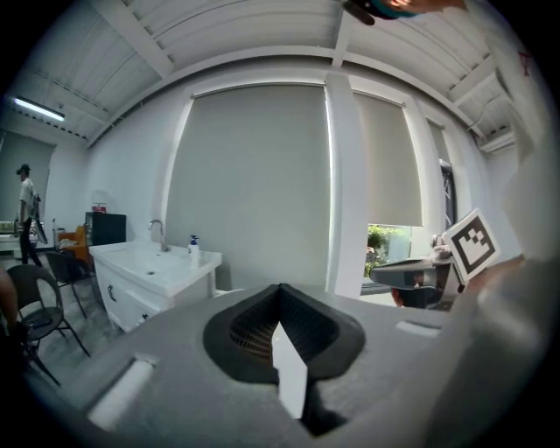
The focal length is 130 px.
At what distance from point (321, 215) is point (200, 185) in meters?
1.049

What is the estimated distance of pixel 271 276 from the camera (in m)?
0.993

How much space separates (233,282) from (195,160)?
3.776ft

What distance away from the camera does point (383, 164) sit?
0.939 m

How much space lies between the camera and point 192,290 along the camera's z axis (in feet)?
1.954

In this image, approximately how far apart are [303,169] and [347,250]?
0.689 metres

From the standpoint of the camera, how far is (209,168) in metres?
1.041

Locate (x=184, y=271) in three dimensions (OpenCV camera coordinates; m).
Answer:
(-0.493, 0.265, 0.580)

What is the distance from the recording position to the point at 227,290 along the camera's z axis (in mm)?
1012

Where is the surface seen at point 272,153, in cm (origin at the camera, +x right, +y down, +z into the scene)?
(-4.8, -55.5, 100.9)

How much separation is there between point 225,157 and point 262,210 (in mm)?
585

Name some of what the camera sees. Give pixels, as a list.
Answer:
- white sink cabinet (154, 268)

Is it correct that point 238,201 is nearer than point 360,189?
No

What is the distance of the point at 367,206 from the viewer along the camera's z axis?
80.5 centimetres

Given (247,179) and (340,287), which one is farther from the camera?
(247,179)

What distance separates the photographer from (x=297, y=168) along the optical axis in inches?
39.17

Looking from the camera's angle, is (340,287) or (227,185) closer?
(340,287)

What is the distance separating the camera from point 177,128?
1.011 meters
